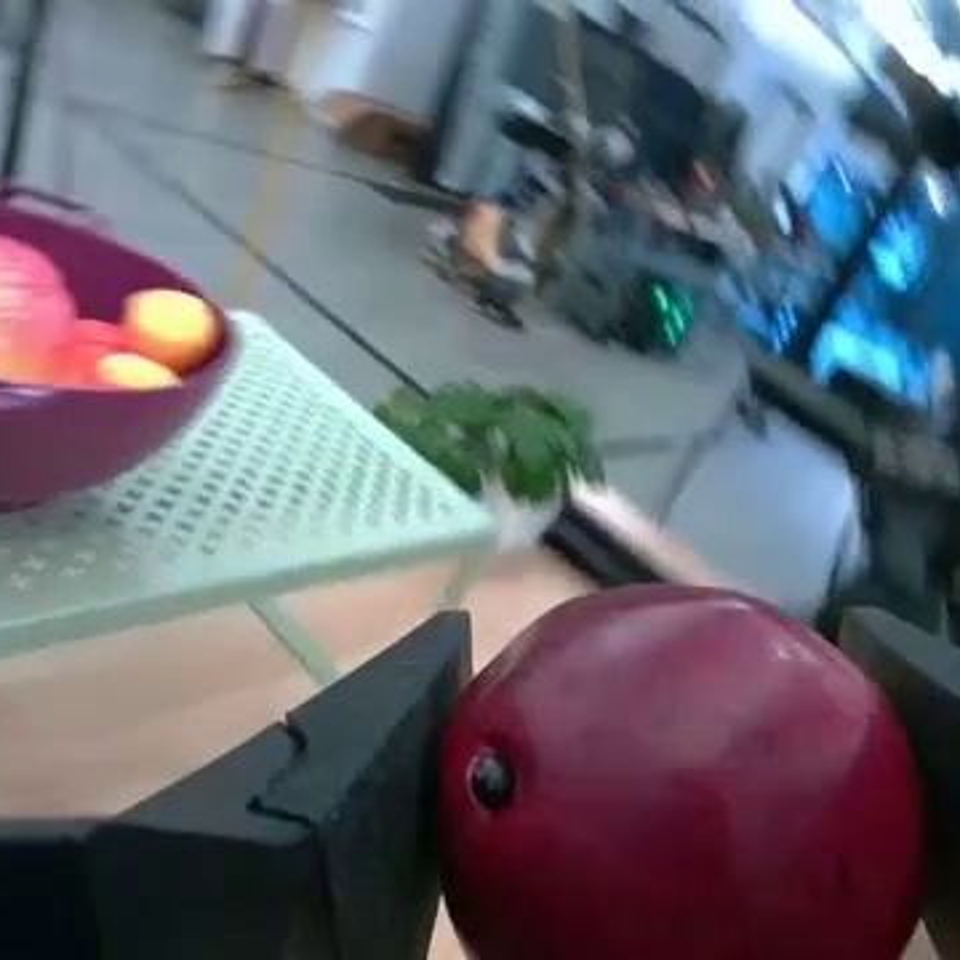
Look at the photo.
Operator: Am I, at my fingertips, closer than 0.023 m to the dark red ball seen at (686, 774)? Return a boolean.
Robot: False
